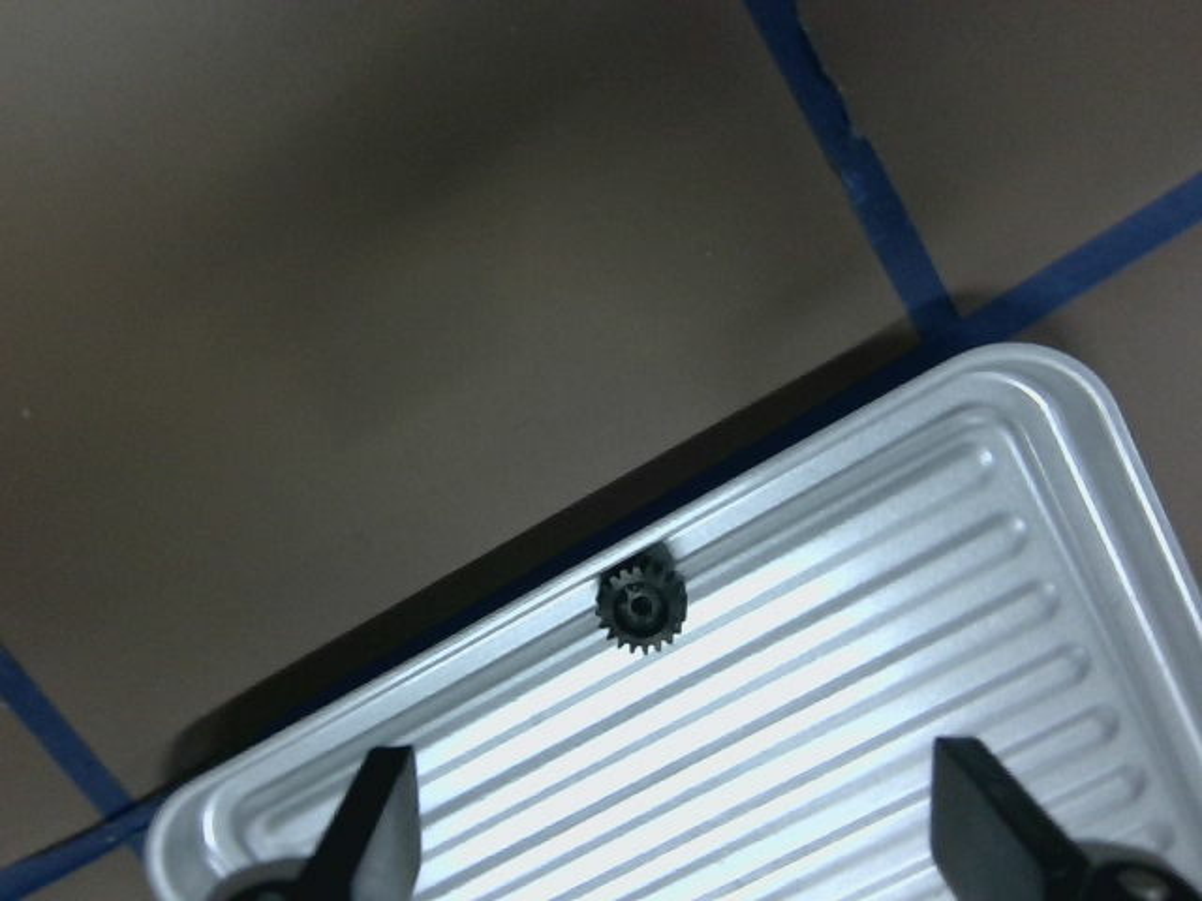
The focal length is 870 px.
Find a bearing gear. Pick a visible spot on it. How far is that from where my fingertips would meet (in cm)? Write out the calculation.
Where the fingertips would meet: pixel (669, 764), depth ≈ 16.0 cm
Bearing gear: pixel (641, 599), depth ≈ 21.0 cm
Ahead = object depth - fingertip depth = 21.0 - 16.0 = 5.0 cm
Right of the fingertips ≈ -0.3 cm
Down from the fingertips ≈ -2.2 cm
Distance = sqrt(ahead^2 + right^2 + down^2) = sqrt(5.0^2 + (-0.3)^2 + (-2.2)^2) = 5.5 cm
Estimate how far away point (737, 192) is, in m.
0.199
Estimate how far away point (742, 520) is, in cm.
21.4
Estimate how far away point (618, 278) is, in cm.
20.3
